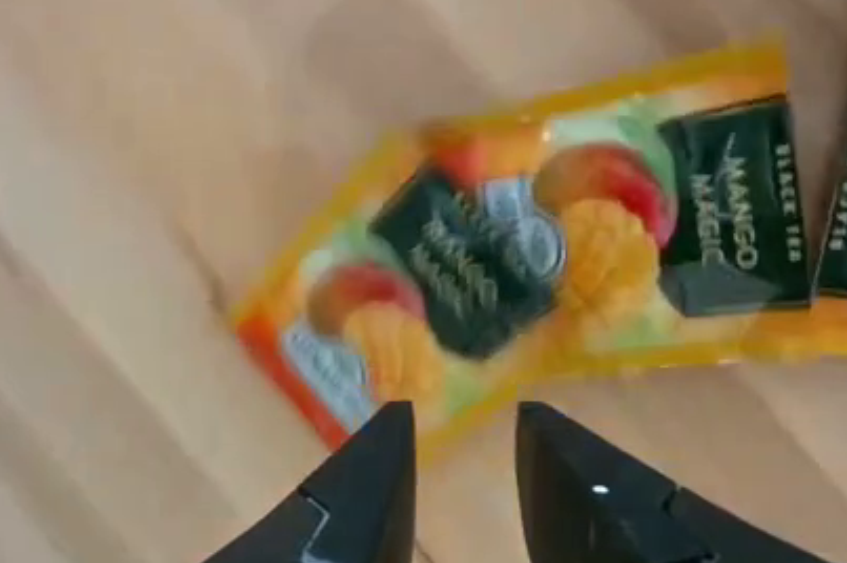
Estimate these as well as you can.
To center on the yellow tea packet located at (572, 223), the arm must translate right.
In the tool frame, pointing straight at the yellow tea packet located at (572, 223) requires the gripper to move up.
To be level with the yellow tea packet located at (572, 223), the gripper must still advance 5.4cm.
